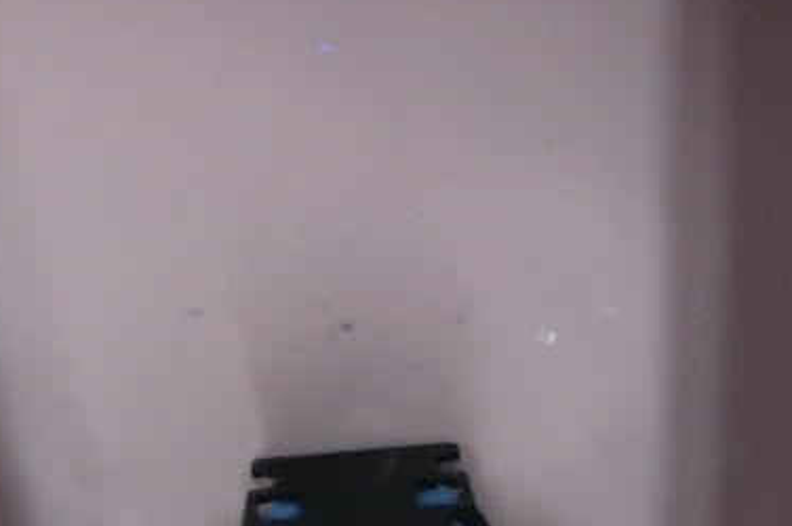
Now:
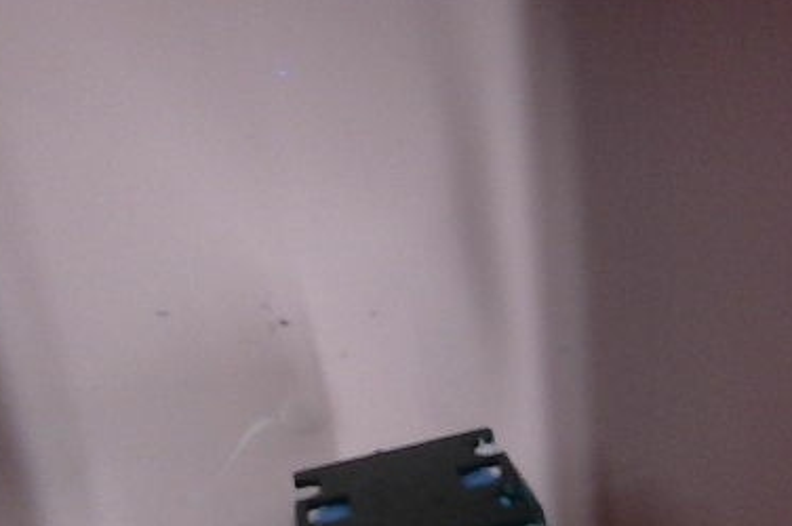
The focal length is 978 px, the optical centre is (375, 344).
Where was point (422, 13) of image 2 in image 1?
out of view
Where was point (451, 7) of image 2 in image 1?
out of view
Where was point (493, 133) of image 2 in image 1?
[624, 87]
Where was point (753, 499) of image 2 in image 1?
out of view
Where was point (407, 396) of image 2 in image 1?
[496, 416]
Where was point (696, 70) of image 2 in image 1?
out of view
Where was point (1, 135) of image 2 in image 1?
out of view
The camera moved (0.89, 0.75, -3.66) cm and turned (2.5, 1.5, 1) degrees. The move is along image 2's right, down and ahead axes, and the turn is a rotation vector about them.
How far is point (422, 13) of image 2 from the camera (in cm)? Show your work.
Same point in image 1: out of view, so can't triangulate
Depth ≈ 16.1 cm
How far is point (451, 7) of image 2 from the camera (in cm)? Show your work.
Same point in image 1: out of view, so can't triangulate
Depth ≈ 16.2 cm
